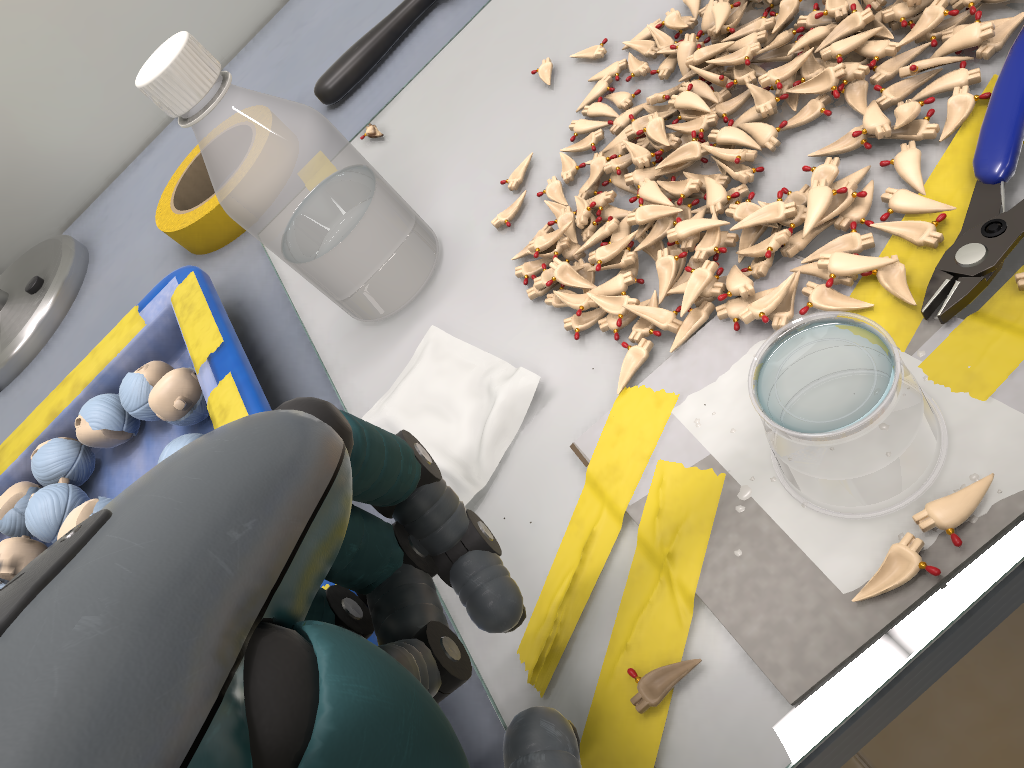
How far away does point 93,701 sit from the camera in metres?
0.073

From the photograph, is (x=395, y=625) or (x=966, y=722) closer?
(x=395, y=625)

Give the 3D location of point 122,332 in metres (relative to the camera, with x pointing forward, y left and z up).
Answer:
(0.440, 0.225, 0.030)

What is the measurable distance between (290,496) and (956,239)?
0.202 meters

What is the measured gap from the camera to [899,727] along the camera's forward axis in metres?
0.810

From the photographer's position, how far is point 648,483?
0.237 metres

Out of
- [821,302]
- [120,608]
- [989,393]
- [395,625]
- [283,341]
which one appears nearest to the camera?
[120,608]

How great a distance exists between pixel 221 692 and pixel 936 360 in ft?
0.645

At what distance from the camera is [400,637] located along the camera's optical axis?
0.163 m

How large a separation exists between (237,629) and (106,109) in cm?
74.9

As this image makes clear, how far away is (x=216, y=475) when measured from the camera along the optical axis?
10.9 centimetres

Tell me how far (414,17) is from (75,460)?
1.160ft

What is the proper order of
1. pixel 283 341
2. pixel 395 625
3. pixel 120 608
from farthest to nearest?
pixel 283 341 → pixel 395 625 → pixel 120 608

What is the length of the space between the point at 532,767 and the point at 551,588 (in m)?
0.092

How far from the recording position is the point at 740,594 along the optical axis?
0.204 m

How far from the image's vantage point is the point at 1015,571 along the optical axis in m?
0.179

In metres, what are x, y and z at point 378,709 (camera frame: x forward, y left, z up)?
(0.094, 0.017, -0.040)

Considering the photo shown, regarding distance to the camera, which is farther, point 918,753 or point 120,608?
point 918,753

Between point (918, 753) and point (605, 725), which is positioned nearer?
point (605, 725)

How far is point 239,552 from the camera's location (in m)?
0.097

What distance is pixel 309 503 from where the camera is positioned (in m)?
0.114

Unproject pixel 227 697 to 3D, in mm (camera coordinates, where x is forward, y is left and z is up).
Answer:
(83, 31, -34)

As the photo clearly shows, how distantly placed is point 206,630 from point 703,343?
19.7cm
